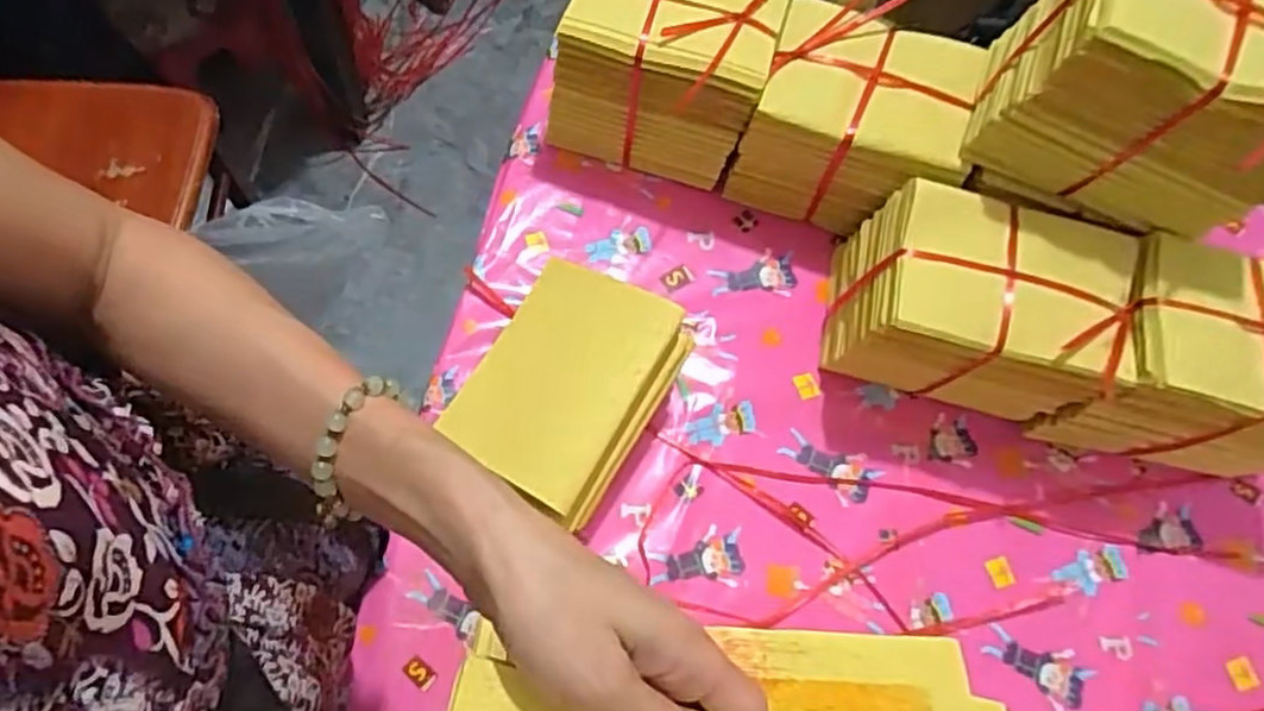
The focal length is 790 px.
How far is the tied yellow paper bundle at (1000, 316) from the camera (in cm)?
61.0
